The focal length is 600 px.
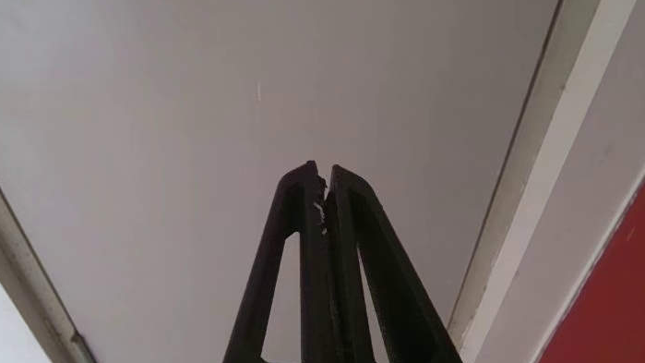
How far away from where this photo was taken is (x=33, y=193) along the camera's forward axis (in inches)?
22.70

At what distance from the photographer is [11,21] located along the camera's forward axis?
0.448m

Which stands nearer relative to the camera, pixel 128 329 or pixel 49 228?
pixel 49 228

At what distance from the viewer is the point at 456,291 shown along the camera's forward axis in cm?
79.9

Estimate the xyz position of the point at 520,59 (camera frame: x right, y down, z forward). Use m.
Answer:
(0.171, -0.106, 0.544)

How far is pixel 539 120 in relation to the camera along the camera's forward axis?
598mm

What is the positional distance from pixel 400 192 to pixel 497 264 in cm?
18.9

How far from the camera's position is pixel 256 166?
590 mm

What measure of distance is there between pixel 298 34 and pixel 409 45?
9.5cm

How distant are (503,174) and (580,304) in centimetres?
21.8

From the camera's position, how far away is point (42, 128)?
521 mm

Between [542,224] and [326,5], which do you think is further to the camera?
[542,224]

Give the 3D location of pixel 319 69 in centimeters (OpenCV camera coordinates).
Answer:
(-0.3, -9.5, 52.1)

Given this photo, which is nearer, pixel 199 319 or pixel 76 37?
pixel 76 37

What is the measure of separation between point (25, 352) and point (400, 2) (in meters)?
0.617

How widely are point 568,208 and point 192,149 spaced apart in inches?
15.31

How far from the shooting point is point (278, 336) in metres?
0.827

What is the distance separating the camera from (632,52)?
0.508 meters

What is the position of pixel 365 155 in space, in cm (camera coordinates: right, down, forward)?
(4.2, -2.5, 60.0)

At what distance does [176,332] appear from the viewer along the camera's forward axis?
2.577 feet

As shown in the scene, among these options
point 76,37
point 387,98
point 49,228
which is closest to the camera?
point 76,37

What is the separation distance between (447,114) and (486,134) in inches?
2.04

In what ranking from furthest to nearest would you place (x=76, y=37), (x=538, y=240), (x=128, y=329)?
(x=128, y=329), (x=538, y=240), (x=76, y=37)
